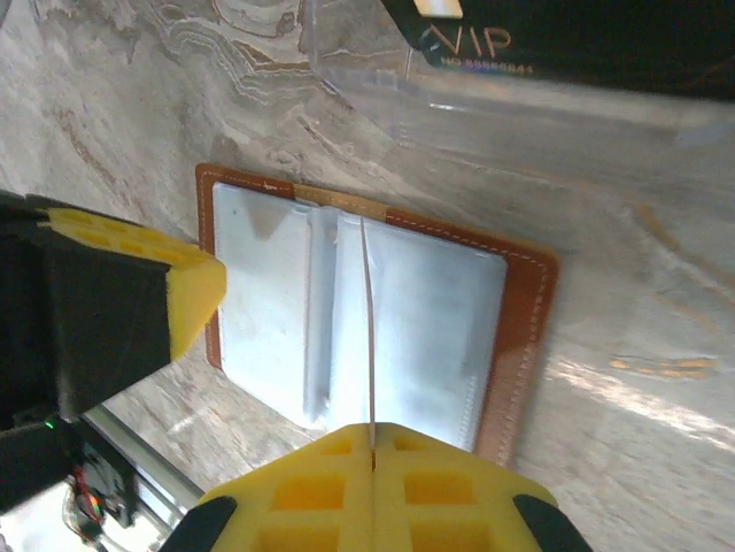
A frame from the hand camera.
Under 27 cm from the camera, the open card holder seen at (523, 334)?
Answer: yes
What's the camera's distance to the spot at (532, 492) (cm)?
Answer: Somewhere near 6.3 cm.
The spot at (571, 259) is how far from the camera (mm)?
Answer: It's about 124 mm away.
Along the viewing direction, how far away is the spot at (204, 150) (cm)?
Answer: Maybe 19.9 cm.
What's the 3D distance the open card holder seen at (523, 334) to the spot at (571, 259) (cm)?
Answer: Looks like 2.6 cm.
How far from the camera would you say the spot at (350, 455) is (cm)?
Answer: Looks like 7.6 cm.
